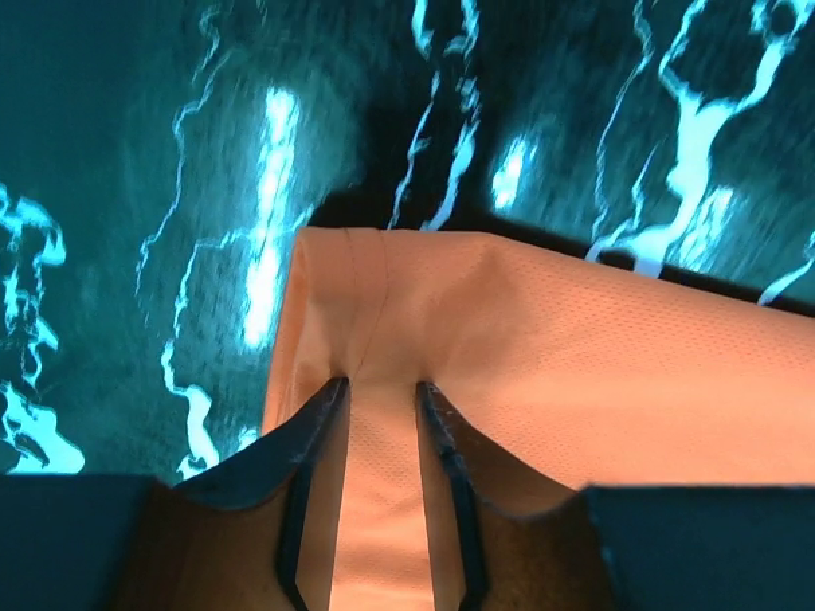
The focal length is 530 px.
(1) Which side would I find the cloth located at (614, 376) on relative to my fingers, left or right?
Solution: right
